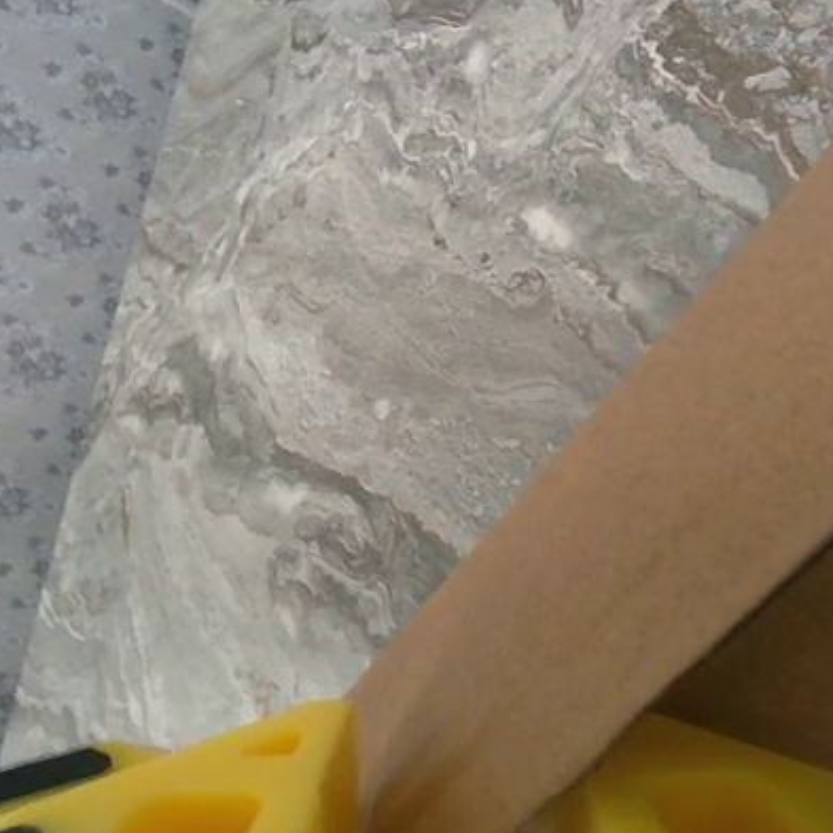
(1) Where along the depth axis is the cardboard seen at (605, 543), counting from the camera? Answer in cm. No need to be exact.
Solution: 7 centimetres.
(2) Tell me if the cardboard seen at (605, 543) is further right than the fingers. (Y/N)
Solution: Y
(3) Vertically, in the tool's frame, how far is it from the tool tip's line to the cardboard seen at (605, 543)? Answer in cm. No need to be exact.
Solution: About 3 centimetres up.
